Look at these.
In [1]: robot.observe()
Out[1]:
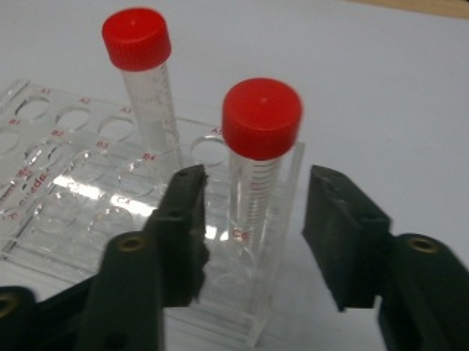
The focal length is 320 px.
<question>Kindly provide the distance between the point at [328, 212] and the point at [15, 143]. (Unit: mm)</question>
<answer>142 mm.</answer>
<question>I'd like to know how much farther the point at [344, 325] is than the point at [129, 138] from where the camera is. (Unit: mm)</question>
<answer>23 mm.</answer>
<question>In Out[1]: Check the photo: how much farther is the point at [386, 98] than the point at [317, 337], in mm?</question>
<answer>105 mm.</answer>
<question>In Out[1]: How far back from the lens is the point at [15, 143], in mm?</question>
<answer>144 mm.</answer>
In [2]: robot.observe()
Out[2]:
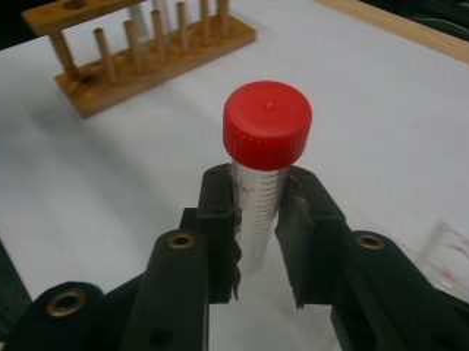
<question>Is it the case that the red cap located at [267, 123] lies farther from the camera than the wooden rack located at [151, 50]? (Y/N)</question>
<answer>N.</answer>
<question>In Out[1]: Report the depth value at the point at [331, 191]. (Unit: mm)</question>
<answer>88 mm.</answer>
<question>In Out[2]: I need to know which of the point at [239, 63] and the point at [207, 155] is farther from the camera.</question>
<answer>The point at [239, 63].</answer>
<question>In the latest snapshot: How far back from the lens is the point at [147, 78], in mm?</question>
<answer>340 mm.</answer>
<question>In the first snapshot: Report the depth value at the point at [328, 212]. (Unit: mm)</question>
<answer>86 mm.</answer>
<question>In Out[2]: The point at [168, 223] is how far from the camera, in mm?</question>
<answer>247 mm.</answer>
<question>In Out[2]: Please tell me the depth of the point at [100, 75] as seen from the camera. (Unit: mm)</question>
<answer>341 mm.</answer>
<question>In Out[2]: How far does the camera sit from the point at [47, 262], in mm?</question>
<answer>225 mm.</answer>
